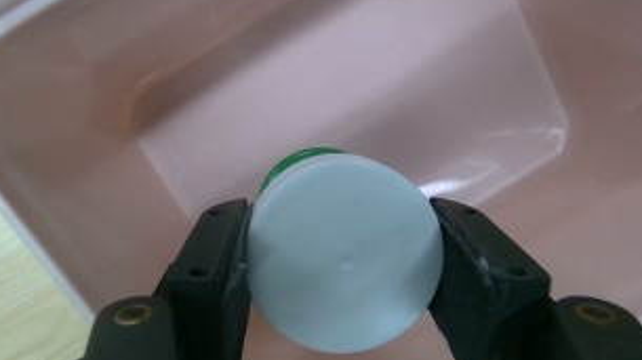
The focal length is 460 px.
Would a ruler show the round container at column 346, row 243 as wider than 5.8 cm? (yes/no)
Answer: No.
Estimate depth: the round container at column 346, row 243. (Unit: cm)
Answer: 9.3 cm.
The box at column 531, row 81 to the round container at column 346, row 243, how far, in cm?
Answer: 20.5 cm.
